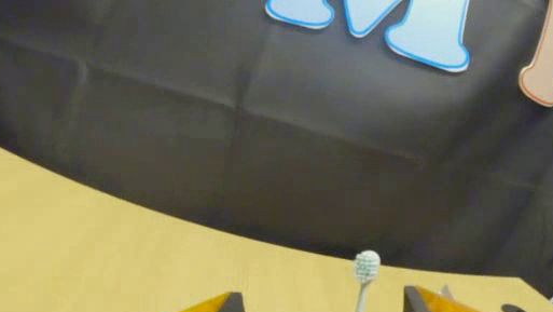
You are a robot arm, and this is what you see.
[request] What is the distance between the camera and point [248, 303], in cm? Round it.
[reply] It's 38 cm away.
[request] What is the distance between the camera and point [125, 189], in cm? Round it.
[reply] It's 65 cm away.
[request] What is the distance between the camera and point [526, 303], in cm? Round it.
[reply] It's 47 cm away.
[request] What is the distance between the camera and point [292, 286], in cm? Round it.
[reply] It's 44 cm away.
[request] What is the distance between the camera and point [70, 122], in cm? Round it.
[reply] It's 61 cm away.
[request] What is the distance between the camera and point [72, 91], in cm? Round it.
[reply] It's 61 cm away.
